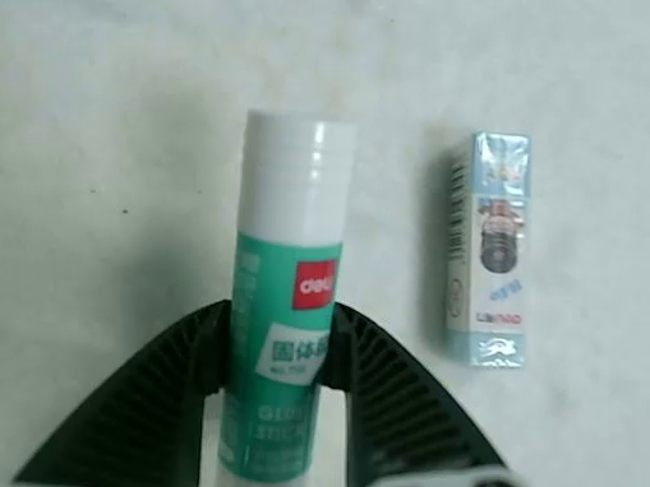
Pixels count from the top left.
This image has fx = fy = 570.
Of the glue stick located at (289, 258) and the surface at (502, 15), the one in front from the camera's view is the glue stick located at (289, 258).
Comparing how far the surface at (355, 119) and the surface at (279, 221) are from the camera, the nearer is the surface at (279, 221).
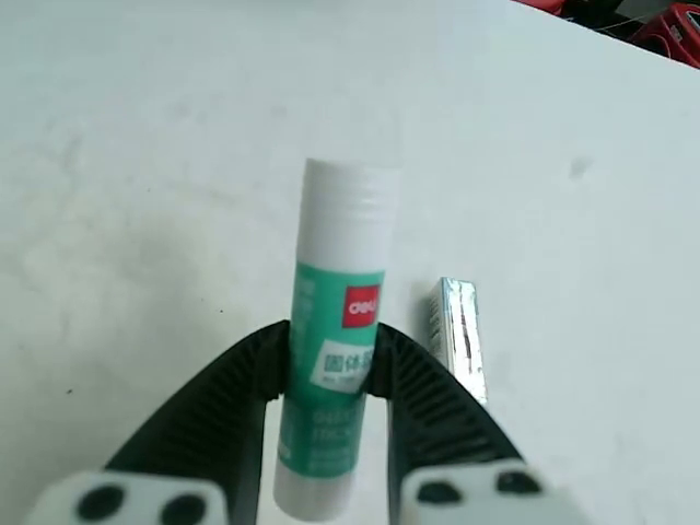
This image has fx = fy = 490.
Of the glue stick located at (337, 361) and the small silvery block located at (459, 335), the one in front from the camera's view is the glue stick.
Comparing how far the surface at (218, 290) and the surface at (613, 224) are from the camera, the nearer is the surface at (218, 290).
